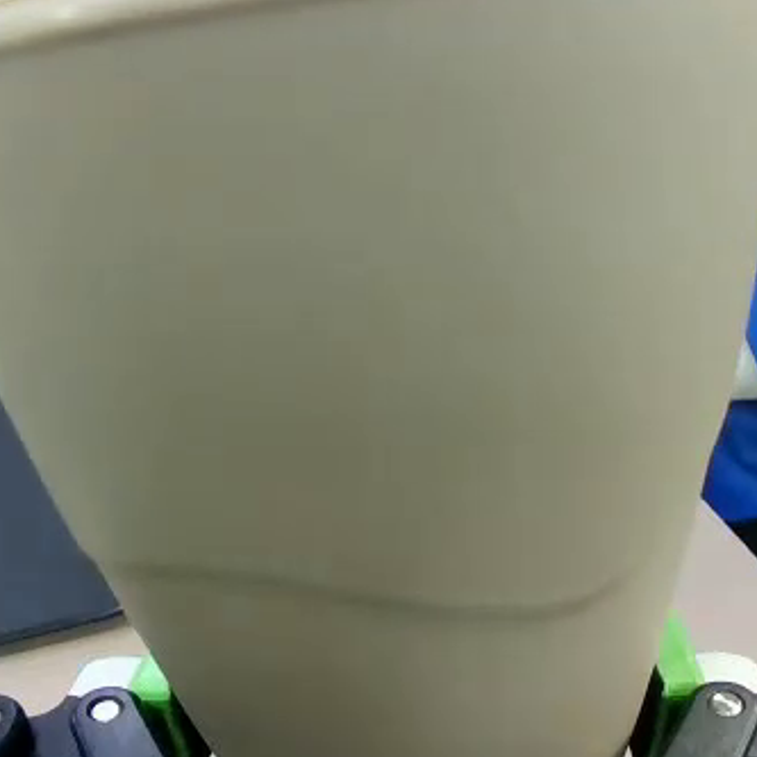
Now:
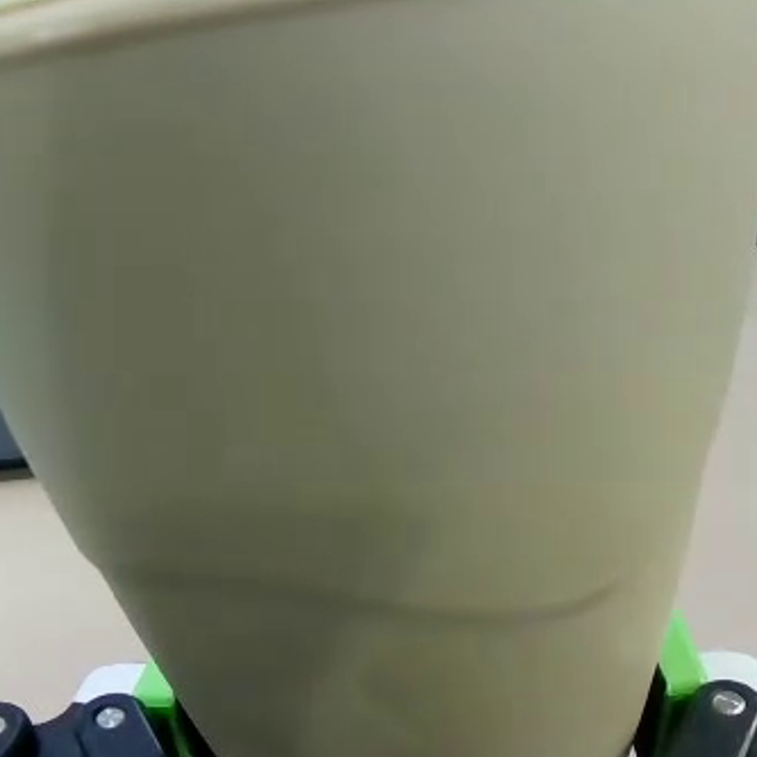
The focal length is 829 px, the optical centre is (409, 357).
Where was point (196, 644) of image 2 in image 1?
on the gripper
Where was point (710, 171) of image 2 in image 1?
on the gripper
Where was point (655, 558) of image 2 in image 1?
on the gripper
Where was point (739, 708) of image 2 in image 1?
on the gripper
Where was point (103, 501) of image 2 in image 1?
on the gripper
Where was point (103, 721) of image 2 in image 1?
on the gripper
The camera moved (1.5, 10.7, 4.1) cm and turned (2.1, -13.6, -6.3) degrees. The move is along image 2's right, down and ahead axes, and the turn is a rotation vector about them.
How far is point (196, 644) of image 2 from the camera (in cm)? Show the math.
In image 1: it moves with the camera, so can't triangulate
Depth by eye ≈ 8.1 cm
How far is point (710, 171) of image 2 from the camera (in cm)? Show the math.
In image 1: it moves with the camera, so can't triangulate
Depth by eye ≈ 5.7 cm
